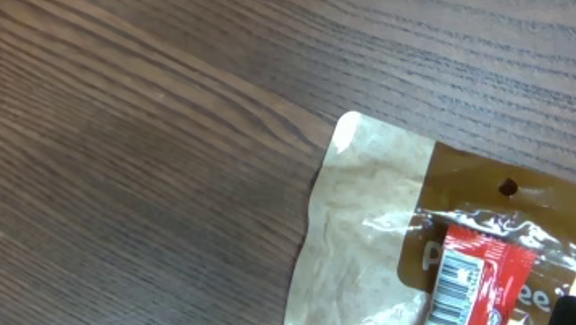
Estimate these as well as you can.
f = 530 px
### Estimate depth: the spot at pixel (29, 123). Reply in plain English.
About 24.1 centimeters.

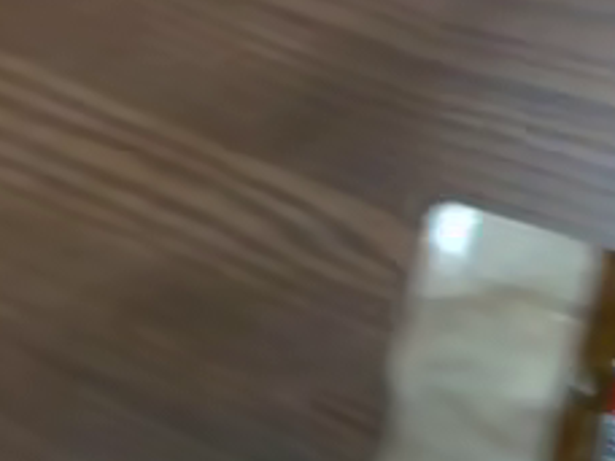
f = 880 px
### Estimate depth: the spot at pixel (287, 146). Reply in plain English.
About 24.2 centimeters.

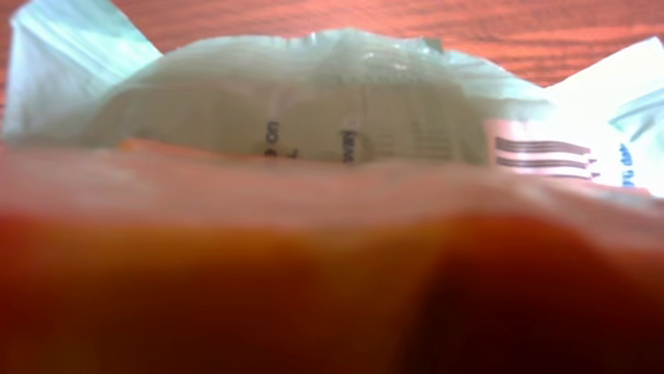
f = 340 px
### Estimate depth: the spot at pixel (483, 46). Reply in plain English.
About 18.9 centimeters.

